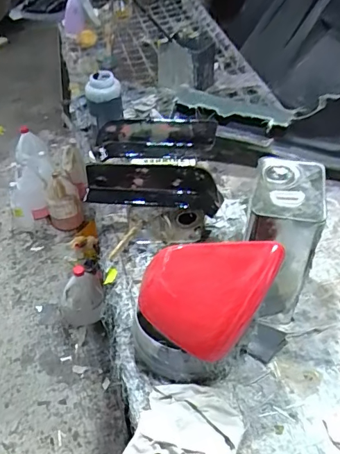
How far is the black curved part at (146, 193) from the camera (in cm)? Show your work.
Edge pixels: (86, 178), (220, 194)
True size ≈ 27.0 cm
Size in the image = √((220 - 86)² + (194 - 178)²) = 135 px
Focal length ≈ 440 px
Distance = focal length · true size / size in the image = 440 · 27.0 / 135 = 88.0 cm
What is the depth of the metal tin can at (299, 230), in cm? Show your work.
Edge pixels: (298, 160), (276, 321)
True size ≈ 28.1 cm
Size in the image = √((298 - 276)² + (321 - 160)²) = 162 px
Distance = focal length · true size / size in the image = 440 · 28.1 / 162 = 76.3 cm
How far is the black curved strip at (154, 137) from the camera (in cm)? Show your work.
Edge pixels: (96, 141), (216, 137)
True size ≈ 26.8 cm
Size in the image = √((216 - 96)² + (141 - 137)²) = 120 px
Distance = focal length · true size / size in the image = 440 · 26.8 / 120 = 98.3 cm
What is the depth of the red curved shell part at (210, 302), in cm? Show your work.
Edge pixels: (139, 288), (270, 288)
True size ≈ 19.2 cm
Size in the image = 270 - 139 = 131 px
Distance = focal length · true size / size in the image = 440 · 19.2 / 131 = 64.5 cm
